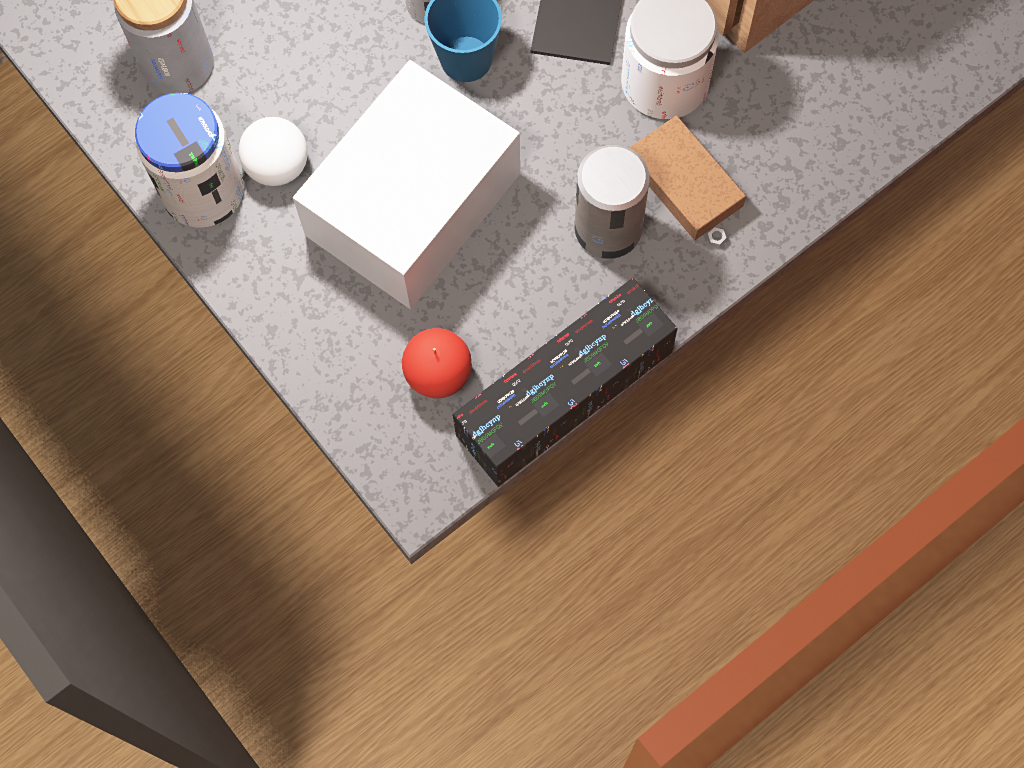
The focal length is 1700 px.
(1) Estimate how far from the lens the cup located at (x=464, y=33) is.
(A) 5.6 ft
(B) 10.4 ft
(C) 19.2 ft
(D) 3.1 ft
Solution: (A)
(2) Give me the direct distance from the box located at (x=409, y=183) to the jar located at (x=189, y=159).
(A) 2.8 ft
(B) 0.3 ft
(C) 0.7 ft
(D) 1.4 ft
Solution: (C)
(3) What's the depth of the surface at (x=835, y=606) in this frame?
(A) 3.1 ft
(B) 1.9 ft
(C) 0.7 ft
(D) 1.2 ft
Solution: (A)
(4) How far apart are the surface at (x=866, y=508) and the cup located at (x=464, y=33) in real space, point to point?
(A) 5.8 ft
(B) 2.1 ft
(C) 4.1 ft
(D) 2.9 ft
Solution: (D)
